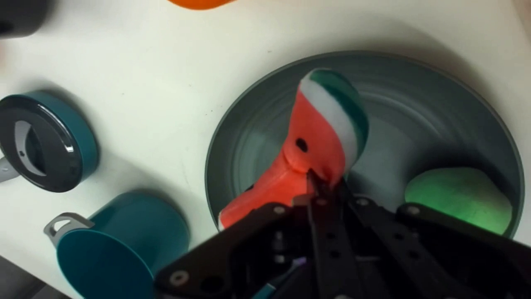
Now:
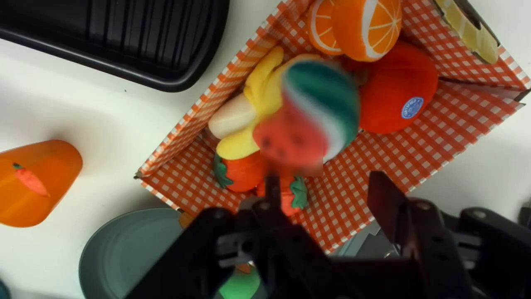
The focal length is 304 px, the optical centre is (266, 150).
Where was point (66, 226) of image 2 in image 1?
[205, 76]
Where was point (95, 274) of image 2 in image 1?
[225, 155]
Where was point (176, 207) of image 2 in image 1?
out of view
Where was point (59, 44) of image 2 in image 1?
out of view
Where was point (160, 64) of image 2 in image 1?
out of view
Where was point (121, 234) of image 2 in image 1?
[286, 104]
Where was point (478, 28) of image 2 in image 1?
out of view
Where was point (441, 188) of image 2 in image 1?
out of view
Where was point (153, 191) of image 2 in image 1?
out of view
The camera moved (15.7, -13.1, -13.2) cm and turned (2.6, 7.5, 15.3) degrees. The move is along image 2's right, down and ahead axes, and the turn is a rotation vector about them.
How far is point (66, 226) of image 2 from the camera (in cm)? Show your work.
Same point in image 1: (205, 76)
Lens distortion: small
Corrected for the turn = (205, 76) rotated by (-2.6, -7.5, -15.3) degrees = (147, 112)
Parallax in y = 112 - 226 = -114 px
Pixels from centre = 112 - 150 = -38 px
Depth = (focal length · move down - pixels from centre · move ahead) / parallax = (304 · (-13.1) - (-38) · (-13.2)) / (-114) = (-3982.4 - 501.6) / (-114) = -4484 / (-114) = 39.3 cm
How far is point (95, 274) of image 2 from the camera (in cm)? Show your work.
Same point in image 1: (225, 155)
Lens distortion: small
Corrected for the turn = (225, 155) rotated by (-2.6, -7.5, -15.3) degrees = (189, 185)
Parallax in x = 189 - 95 = 94 px
Pixels from centre = 189 - 266 = -77 px
Depth = (focal length · move right - pixels from centre · move ahead) / parallax = (304 · 15.7 - (-77) · (-13.2)) / 94 = (4772.8 - 1016.4) / 94 = 3756.4 / 94 = 40.0 cm
